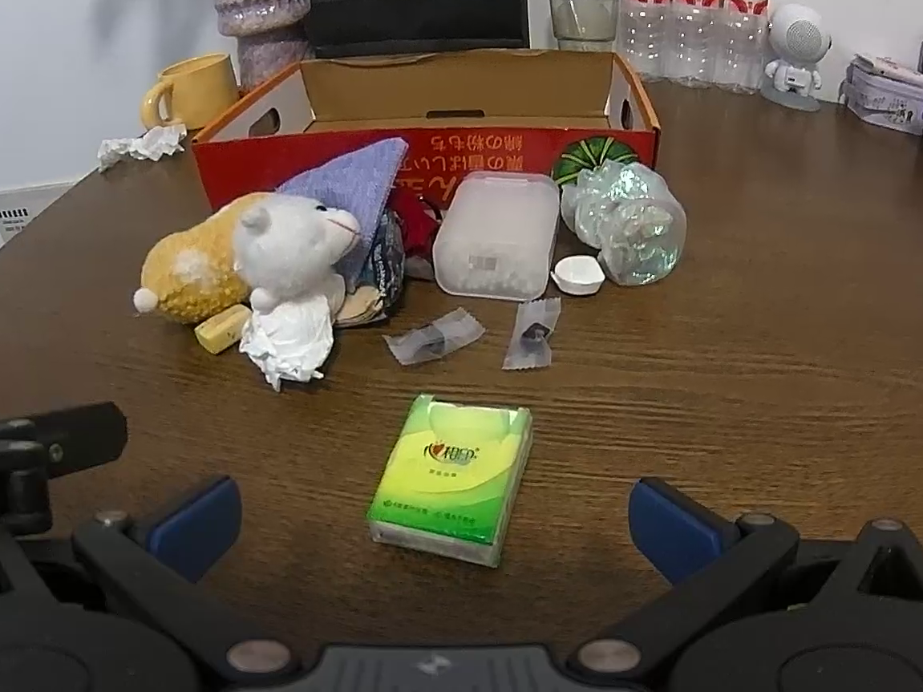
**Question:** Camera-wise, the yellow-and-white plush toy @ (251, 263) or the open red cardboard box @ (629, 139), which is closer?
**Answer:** The yellow-and-white plush toy.

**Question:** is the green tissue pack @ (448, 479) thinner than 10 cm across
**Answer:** Yes.

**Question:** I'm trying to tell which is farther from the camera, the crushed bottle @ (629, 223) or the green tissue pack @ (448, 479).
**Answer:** The crushed bottle.

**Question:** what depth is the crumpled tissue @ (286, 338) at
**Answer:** Around 29.2 cm.

